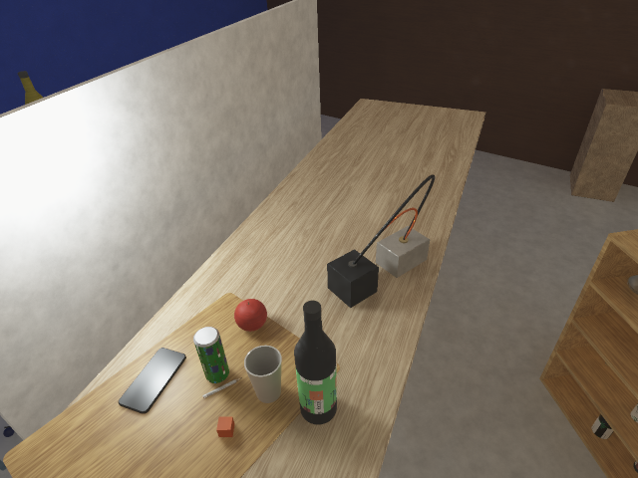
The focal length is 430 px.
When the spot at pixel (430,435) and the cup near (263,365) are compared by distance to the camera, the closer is the cup near (263,365).
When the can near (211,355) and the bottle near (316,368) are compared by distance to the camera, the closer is the bottle.
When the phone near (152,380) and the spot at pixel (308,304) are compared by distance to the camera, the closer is the spot at pixel (308,304).
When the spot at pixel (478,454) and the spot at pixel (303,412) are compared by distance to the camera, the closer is the spot at pixel (303,412).
